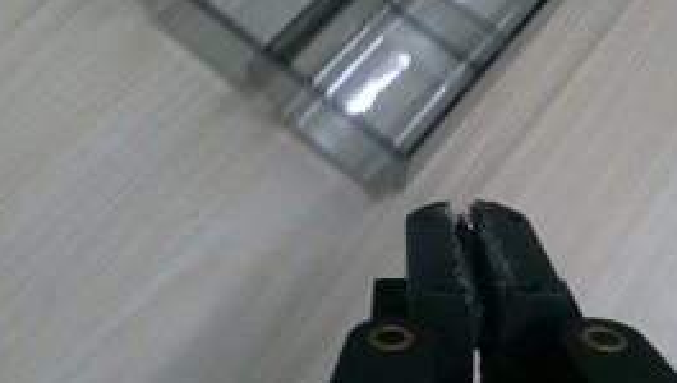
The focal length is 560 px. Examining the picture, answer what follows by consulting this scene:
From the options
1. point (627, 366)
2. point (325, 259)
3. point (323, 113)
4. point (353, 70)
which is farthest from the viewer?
point (353, 70)

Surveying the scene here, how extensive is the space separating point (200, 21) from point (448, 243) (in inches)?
4.69

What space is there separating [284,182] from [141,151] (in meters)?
0.050

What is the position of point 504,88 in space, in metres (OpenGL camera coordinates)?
(0.062, 0.039, -0.202)

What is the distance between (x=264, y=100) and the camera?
203mm

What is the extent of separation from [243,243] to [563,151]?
11.6 cm

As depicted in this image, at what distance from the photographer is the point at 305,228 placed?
7.41 inches

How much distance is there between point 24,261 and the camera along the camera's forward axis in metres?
0.189

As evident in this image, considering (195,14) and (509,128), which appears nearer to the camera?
(195,14)

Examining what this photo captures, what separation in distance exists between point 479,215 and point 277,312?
93 mm

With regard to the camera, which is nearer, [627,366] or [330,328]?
[627,366]

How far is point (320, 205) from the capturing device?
190mm

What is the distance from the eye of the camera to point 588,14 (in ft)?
0.693

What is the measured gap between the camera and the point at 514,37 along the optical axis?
161mm

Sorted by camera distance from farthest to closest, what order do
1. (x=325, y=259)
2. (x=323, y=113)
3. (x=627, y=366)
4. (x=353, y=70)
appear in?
1. (x=353, y=70)
2. (x=325, y=259)
3. (x=323, y=113)
4. (x=627, y=366)

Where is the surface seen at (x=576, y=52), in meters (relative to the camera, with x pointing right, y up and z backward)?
(0.092, 0.054, -0.206)

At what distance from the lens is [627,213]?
184 mm

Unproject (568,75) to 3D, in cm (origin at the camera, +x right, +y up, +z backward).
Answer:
(8.7, 4.4, -20.3)

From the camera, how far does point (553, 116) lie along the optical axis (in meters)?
0.198

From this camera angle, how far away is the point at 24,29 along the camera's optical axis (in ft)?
0.715

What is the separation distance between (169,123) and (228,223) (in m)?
0.042

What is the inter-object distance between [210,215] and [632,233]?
14.5 cm
